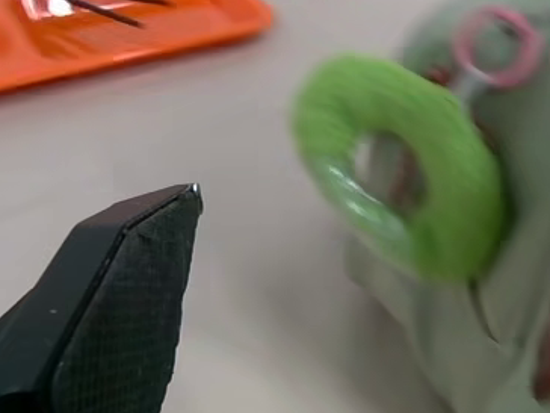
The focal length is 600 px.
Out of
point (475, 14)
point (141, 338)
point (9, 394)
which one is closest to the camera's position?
point (9, 394)

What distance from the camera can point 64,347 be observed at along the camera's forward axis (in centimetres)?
6.5

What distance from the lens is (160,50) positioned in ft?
1.406

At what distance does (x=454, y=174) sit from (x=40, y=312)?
123 mm

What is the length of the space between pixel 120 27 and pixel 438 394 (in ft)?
1.202

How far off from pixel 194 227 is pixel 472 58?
10.7cm

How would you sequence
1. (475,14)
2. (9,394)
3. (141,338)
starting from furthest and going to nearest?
1. (475,14)
2. (141,338)
3. (9,394)

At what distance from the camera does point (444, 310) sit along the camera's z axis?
0.203m

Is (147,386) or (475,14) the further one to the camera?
(475,14)

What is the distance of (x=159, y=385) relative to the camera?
86 millimetres

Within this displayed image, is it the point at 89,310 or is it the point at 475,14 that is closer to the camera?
the point at 89,310

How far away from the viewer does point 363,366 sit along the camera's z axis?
25.6cm

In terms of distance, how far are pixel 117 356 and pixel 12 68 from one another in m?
0.385

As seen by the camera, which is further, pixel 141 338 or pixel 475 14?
pixel 475 14

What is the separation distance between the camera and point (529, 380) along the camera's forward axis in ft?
0.656

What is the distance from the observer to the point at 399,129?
6.68 inches

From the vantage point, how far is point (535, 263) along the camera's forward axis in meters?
0.163

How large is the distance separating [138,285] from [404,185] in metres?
0.121

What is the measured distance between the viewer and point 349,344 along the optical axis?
26.4 centimetres

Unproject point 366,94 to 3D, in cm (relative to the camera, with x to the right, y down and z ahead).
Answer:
(2.6, -3.3, 17.0)

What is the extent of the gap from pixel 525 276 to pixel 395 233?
0.041 meters

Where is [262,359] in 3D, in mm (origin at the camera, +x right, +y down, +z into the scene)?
(-5, 64, 260)

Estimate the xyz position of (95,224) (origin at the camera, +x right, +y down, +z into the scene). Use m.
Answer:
(-0.024, 0.002, 0.085)
